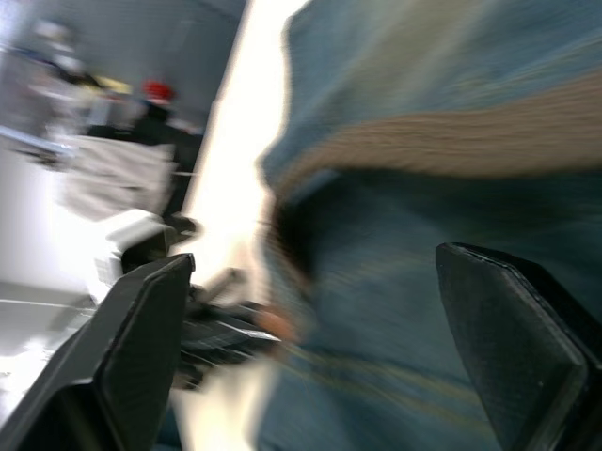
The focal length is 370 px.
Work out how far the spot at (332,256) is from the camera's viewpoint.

Approx. 6.7 inches

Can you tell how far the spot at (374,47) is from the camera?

Approx. 8.0 inches

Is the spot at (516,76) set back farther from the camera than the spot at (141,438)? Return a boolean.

True

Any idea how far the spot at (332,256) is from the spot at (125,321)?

Approx. 4.6 inches

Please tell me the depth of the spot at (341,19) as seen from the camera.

Approx. 10.3 inches

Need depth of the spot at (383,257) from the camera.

Approx. 5.7 inches

